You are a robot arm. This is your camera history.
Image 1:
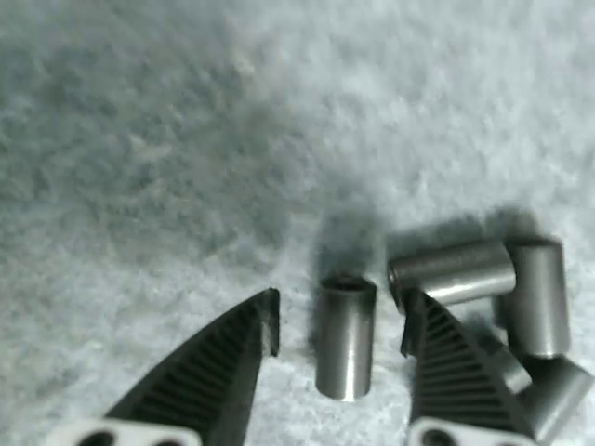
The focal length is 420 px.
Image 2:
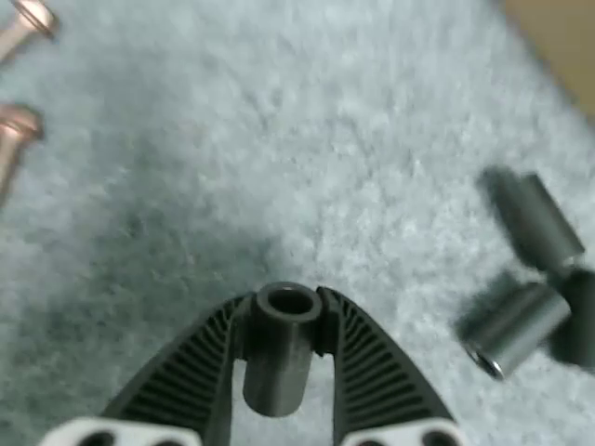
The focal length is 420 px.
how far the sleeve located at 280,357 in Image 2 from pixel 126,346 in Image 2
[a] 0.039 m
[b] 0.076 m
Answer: [b]
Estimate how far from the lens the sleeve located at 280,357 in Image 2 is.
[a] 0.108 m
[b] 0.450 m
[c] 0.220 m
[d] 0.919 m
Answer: [a]
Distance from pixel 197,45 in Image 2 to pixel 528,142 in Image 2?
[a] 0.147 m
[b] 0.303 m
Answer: [a]
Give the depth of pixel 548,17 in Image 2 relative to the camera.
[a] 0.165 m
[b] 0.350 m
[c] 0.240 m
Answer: [a]
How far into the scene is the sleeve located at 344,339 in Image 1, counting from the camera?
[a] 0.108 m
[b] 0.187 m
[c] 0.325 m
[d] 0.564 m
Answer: [a]
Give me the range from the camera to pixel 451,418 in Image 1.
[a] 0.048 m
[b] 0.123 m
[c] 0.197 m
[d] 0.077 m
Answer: [d]
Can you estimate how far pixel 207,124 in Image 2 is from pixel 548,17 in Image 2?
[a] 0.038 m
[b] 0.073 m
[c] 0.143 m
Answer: [c]
